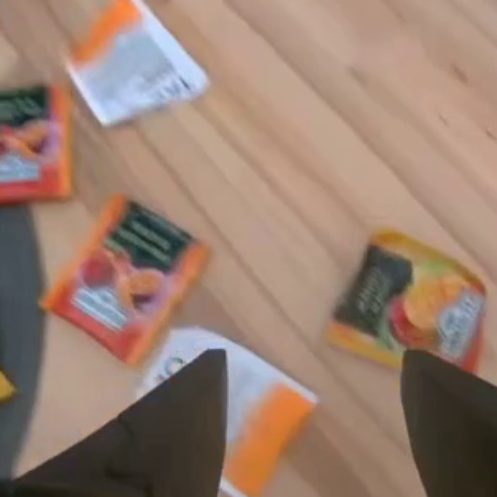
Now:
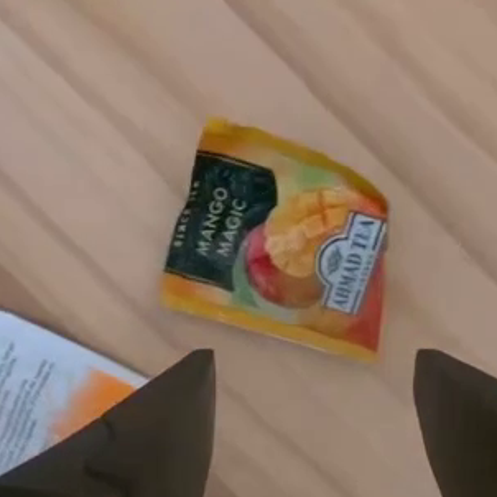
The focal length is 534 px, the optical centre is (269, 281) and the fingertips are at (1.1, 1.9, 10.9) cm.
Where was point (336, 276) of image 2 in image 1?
[450, 331]
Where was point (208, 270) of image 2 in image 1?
[362, 322]
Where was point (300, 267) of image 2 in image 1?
[426, 324]
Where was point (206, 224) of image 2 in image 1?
[365, 292]
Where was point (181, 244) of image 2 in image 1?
[347, 303]
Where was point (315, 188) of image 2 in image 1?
[438, 274]
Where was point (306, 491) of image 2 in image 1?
[415, 489]
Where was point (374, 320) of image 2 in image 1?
[471, 362]
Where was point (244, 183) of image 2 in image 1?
[393, 267]
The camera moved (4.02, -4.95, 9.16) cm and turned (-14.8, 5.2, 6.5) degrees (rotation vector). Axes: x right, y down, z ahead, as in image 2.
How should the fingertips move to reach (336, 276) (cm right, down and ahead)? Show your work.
Same point in image 1: (450, 331)
Lens distortion: small
With the camera's turn undone = (450, 331) rotated by (14.8, -5.2, -6.5) degrees = (396, 175)
Disparity in y = 175 - 276 = -101 px
Pixels from centre = 175 - 281 = -106 px
Depth = (focal length × move down - pixels from centre × move ahead) / disparity = (534 × (-4.95) - (-106) × 9.16) / (-101) = (-2643.3 - (-970.96)) / (-101) = -1672.34 / (-101) = 16.6 cm
Right of the camera = (x - centre x) × depth / focal length = (336 - 269) × 16.6 / 534 = 2.1 cm
Down from the camera = (y - centre y) × depth / focal length = (276 - 281) × 16.6 / 534 = -0.2 cm
From the fingertips = (right, down, depth) - fingertips = (2.1, -0.2, 16.6) - (1.1, 1.9, 10.9) = (1.0, -2.1, 5.7) cm
Between the fingers? no
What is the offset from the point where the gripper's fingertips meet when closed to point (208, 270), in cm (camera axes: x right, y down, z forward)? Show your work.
Same point in image 1: (362, 322)
Lens distortion: small
With the camera's turn undone = (362, 322) rotated by (14.8, -5.2, -6.5) degrees = (310, 175)
Disparity in x = 310 - 208 = 102 px
Pixels from centre = 310 - 269 = 41 px
Depth = (focal length × move right - pixels from centre × move ahead) / disparity = (534 × 4.02 - 41 × 9.16) / 102 = (2146.68 - 375.56) / 102 = 1771.12 / 102 = 17.4 cm
Right of the camera = (x - centre x) × depth / focal length = (208 - 269) × 17.4 / 534 = -2.0 cm
Down from the camera = (y - centre y) × depth / focal length = (270 - 281) × 17.4 / 534 = -0.4 cm
From the fingertips = (right, down, depth) - fingertips = (-2.0, -0.4, 17.4) - (1.1, 1.9, 10.9) = (-3.1, -2.3, 6.5) cm
Between the fingers? no
